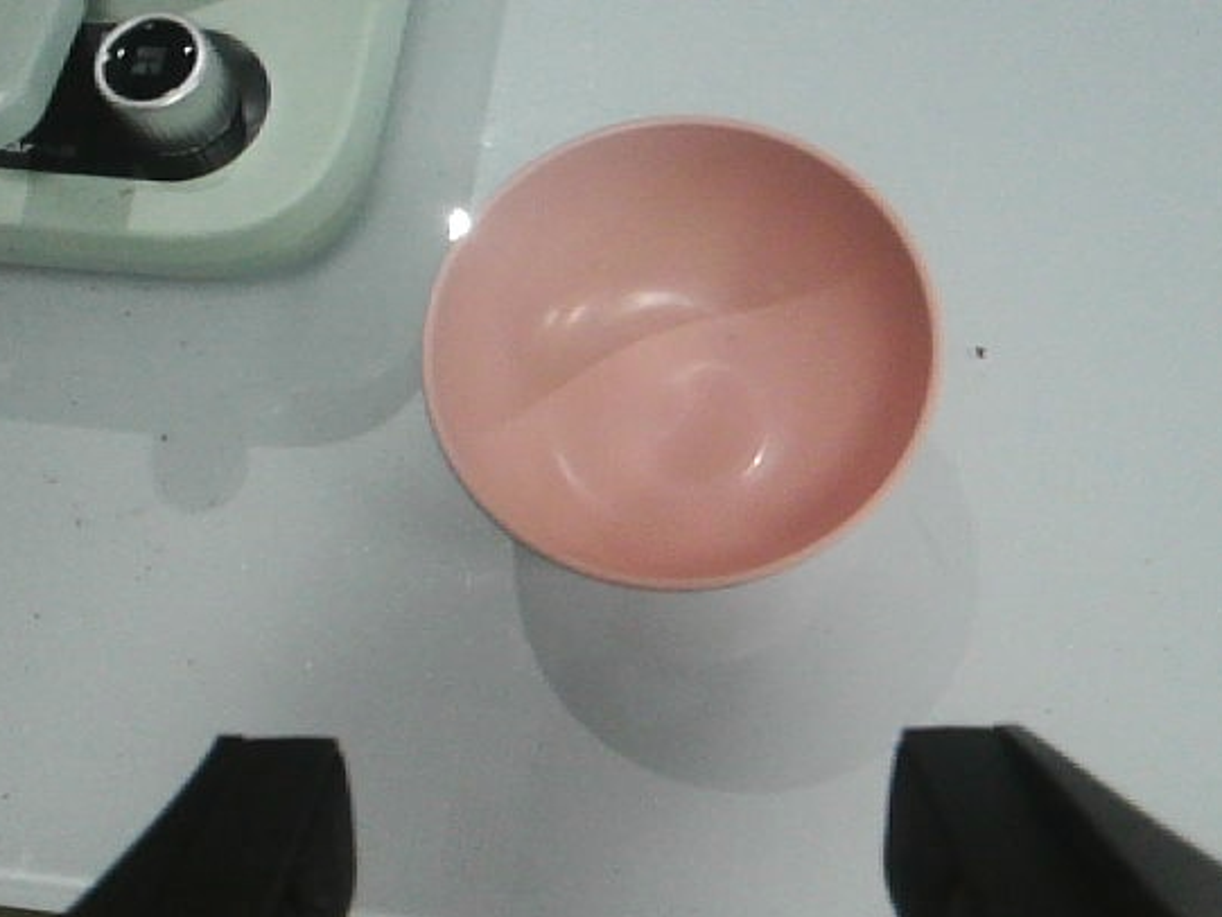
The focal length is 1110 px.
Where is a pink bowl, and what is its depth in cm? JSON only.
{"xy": [681, 342], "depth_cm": 33.8}
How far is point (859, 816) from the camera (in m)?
0.31
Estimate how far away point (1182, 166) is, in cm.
35.8
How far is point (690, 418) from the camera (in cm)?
33.3
